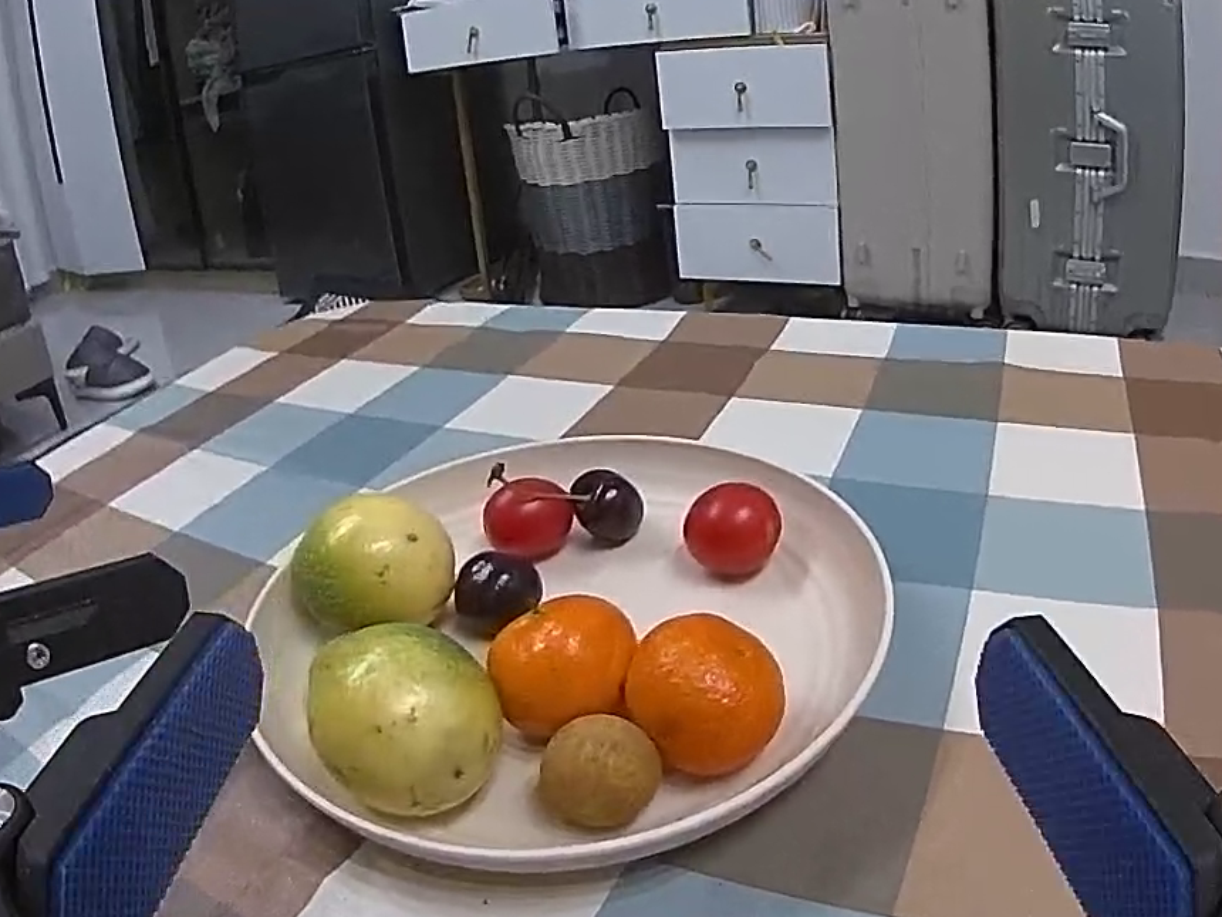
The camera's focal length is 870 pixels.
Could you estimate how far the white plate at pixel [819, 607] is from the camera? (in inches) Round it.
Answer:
10 in
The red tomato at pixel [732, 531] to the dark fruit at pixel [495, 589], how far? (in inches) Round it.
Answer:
3 in
